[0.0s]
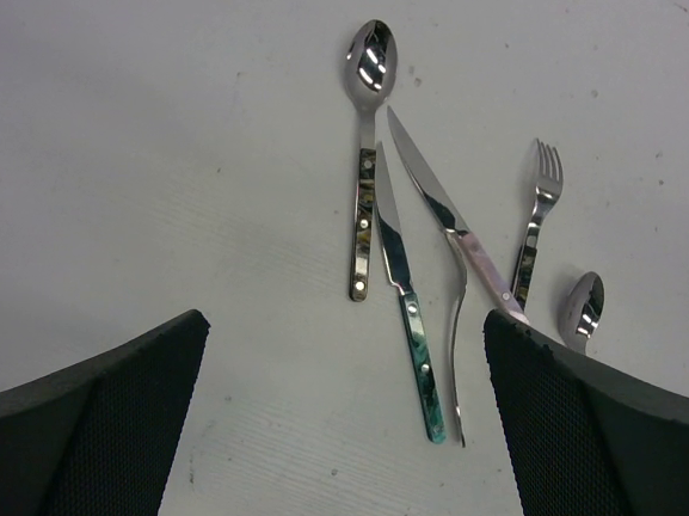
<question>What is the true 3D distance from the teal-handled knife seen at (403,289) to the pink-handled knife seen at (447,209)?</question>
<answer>75mm.</answer>
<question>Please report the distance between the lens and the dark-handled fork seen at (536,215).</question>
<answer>383mm.</answer>
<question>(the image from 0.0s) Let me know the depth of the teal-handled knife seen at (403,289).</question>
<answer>355mm.</answer>
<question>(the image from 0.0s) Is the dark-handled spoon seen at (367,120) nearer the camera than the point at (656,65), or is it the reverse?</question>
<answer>The dark-handled spoon seen at (367,120).</answer>
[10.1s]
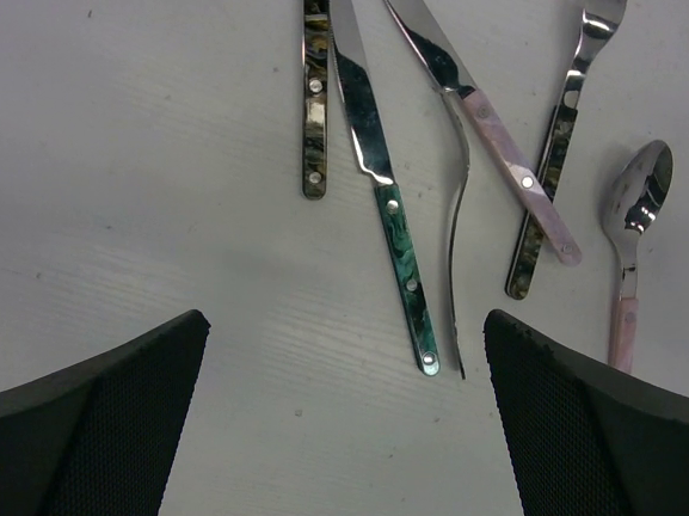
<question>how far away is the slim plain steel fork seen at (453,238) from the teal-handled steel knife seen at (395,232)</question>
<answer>34mm.</answer>
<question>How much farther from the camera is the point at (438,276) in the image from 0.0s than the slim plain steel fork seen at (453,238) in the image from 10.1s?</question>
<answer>104mm.</answer>
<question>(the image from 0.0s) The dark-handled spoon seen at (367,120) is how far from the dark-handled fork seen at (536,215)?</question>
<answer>161mm.</answer>
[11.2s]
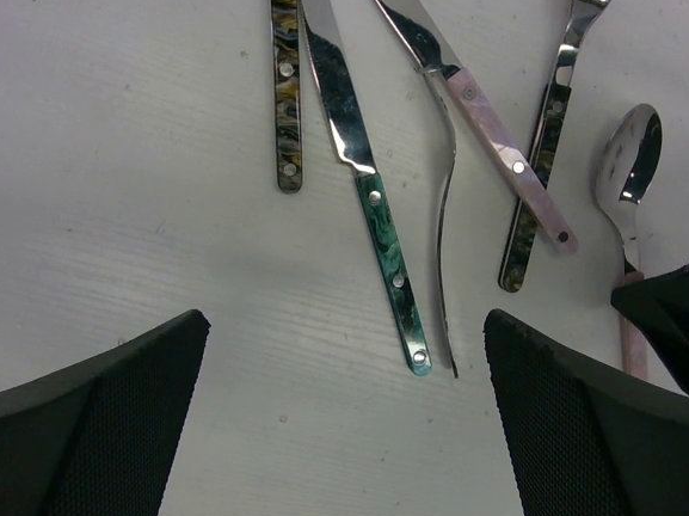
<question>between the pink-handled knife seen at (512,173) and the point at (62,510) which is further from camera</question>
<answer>The pink-handled knife seen at (512,173).</answer>
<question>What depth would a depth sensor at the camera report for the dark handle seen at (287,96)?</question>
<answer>223mm.</answer>
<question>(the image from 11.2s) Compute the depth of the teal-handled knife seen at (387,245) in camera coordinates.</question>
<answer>244mm.</answer>
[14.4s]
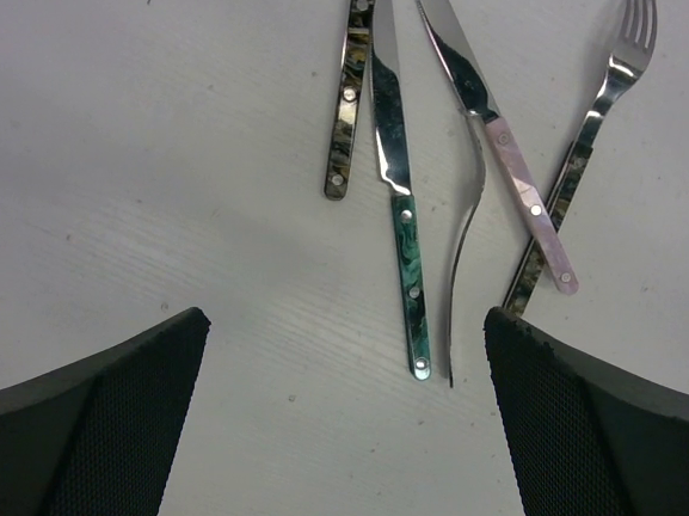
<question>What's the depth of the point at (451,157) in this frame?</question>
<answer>274mm.</answer>
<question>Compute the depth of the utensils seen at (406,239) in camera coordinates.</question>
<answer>271mm.</answer>
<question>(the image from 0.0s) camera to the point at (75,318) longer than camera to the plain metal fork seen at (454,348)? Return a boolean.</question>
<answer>False</answer>
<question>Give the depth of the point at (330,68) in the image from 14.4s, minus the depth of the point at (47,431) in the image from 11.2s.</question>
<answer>177mm.</answer>
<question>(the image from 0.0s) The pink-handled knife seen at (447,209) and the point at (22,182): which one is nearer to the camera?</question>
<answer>The point at (22,182).</answer>
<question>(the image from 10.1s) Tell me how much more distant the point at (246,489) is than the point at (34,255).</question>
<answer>36mm.</answer>
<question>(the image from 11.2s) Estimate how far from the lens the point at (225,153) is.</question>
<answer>230mm.</answer>
